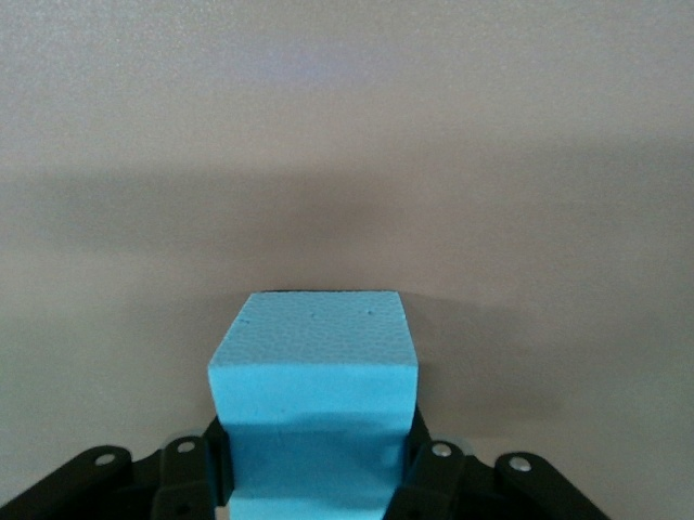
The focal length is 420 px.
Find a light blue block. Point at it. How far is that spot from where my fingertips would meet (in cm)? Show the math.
Where the fingertips would meet: at (324, 423), depth ≈ 16.4 cm
Light blue block: at (315, 368), depth ≈ 11.1 cm
Ahead = object depth - fingertip depth = 11.1 - 16.4 = -5.3 cm
Right of the fingertips ≈ 0.1 cm
Down from the fingertips ≈ -3.5 cm
Straight-line distance = √(ahead² + right² + down²) = √((-5.3)² + 0.1² + (-3.5)²) = 6.4 cm
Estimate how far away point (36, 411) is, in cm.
20.8
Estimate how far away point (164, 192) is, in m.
0.157
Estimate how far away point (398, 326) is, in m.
0.132
